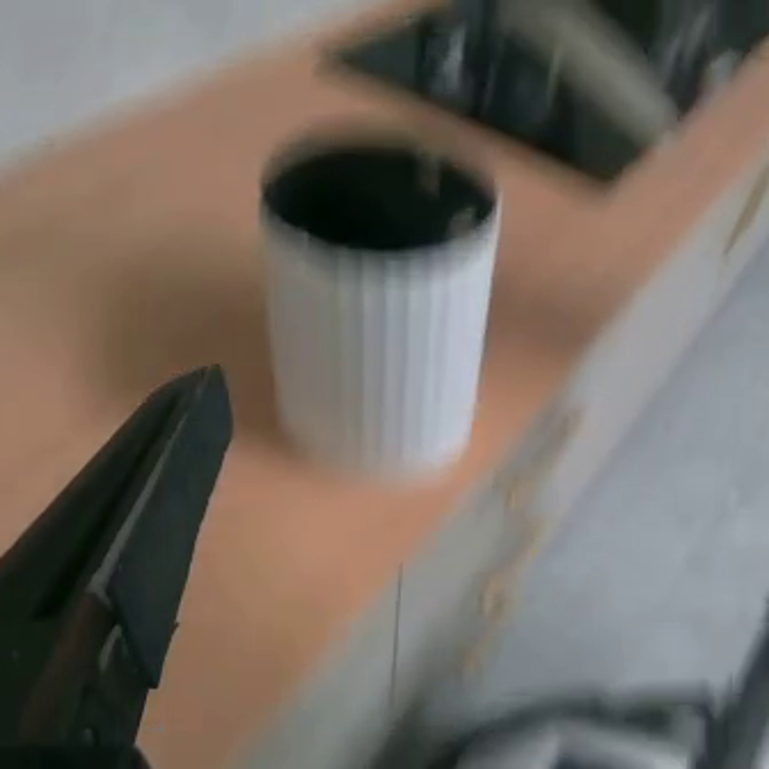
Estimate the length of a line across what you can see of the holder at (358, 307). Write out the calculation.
Actual size ≈ 13.2 cm
Edges: (268, 307), (488, 307)
Apparent size = 488 − 268 = 220 px
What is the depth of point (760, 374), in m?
1.54
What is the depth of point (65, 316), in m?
0.65
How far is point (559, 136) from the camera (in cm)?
91.1
